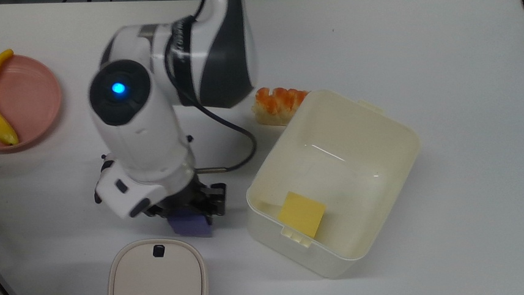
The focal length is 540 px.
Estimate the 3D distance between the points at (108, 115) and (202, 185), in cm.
24.4
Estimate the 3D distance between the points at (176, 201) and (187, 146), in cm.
9.2
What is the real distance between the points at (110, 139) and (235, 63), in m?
0.161
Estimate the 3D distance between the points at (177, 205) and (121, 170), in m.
0.098
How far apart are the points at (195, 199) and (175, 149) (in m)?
0.160
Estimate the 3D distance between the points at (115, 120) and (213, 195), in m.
0.253
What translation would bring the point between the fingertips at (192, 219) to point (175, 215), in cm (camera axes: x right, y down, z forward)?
-2.8, -0.7, 0.2
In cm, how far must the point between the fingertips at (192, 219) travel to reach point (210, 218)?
3.9
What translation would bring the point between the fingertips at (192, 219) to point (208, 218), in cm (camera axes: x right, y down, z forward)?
2.7, -0.3, -3.2
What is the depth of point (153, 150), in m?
0.599
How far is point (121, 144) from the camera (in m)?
0.585
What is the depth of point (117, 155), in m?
0.617
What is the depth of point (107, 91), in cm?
56.0
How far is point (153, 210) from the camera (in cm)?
83.4
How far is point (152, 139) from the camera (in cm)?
58.3
